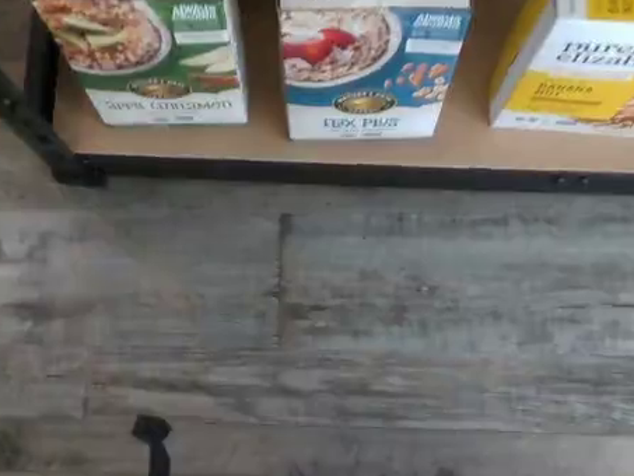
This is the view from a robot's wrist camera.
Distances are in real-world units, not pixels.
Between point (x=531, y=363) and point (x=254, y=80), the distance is 14 inches.
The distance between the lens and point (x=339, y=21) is 22 inches.
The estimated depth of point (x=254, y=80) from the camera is 30 inches.
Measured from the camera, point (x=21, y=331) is 31 inches away.
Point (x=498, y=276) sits 31 inches from the camera.
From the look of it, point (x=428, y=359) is 31 inches from the camera.
